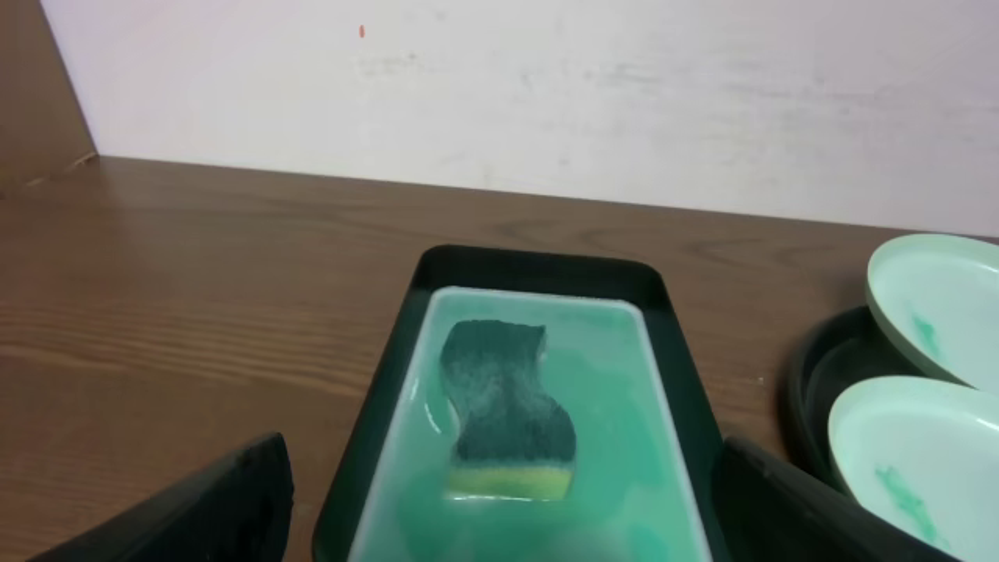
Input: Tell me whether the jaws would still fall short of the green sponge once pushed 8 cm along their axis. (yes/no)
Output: yes
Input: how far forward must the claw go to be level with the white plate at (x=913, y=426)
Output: 17 cm
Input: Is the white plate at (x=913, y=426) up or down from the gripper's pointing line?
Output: down
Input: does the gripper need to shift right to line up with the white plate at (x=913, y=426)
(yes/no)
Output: yes
